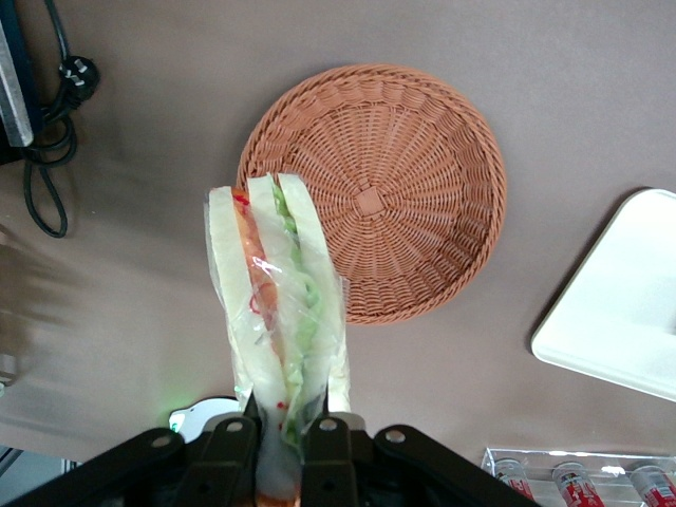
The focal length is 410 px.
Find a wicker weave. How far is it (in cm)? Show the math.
Pixel: (397, 158)
Endpoints: (305, 81), (467, 283)
Apparent size = √((467 − 305)² + (283 − 81)²) = 259 px
Physical size ≈ 28.4 cm
Distance from the camera = focal length × physical size / apparent size = 410 × 28.4 / 259 = 45.0 cm
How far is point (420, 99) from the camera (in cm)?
41.4
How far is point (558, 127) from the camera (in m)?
0.453
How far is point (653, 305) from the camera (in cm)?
54.5
